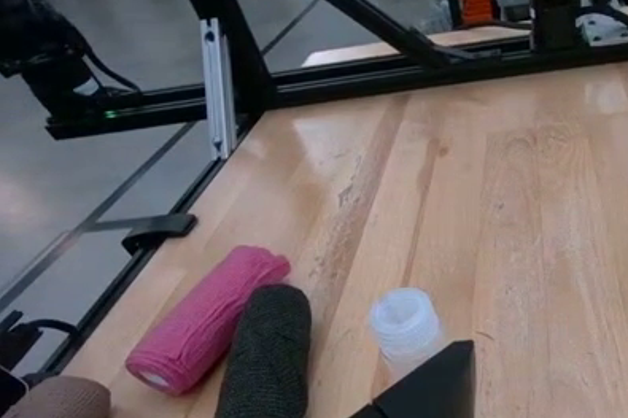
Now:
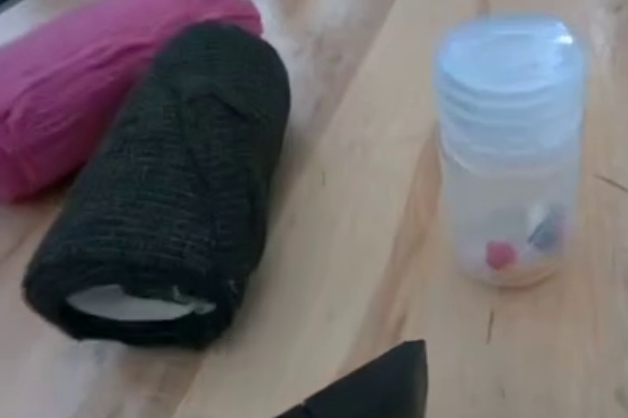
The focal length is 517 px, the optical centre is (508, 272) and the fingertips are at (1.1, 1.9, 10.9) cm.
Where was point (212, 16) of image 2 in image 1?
[266, 272]
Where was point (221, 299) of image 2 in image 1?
out of view
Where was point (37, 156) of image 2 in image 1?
[192, 371]
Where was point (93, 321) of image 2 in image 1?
out of view
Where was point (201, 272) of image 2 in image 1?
out of view
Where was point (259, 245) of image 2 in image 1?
[305, 402]
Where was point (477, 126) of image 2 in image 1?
[391, 345]
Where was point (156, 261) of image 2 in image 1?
out of view
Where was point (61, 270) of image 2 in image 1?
out of view
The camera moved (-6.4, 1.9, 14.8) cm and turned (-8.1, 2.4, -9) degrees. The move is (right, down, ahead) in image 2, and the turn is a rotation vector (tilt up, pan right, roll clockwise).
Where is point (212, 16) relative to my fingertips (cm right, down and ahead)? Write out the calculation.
Match in image 1: (266, 272)
Lens distortion: small
Without the rotation = (266, 272) rotated by (8.1, -2.4, 9) degrees = (244, 157)
Shift in y = 157 - 16 = 141 px
Pixels from centre = 157 - 272 = -115 px
Depth = (focal length * move down - pixels from centre * move ahead) / shift = (517 * 1.9 - (-115) * 14.8) / 141 = (982.3 - (-1702)) / 141 = 2684.3 / 141 = 19.0 cm
Right of the camera ≈ -11.0 cm
Down from the camera ≈ -9.5 cm
Offset = (right, down, depth) - fingertips = (-11.0, -9.5, 19.0) - (1.1, 1.9, 10.9) = (-12.1, -11.4, 8.1) cm
Between the fingers? no
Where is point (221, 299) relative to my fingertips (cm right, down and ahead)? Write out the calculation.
Match in image 1: out of view, so can't triangulate
Depth ≈ 11.8 cm
Right of the camera = (x - centre x) * depth / focal length = (221 - 508) * 11.8 / 517 = -6.6 cm
Down from the camera = (y - centre y) * depth / focal length = (299 - 272) * 11.8 / 517 = 0.6 cm
Offset = (right, down, depth) - fingertips = (-6.6, 0.6, 11.8) - (1.1, 1.9, 10.9) = (-7.7, -1.3, 0.9) cm
Between the fingers? no
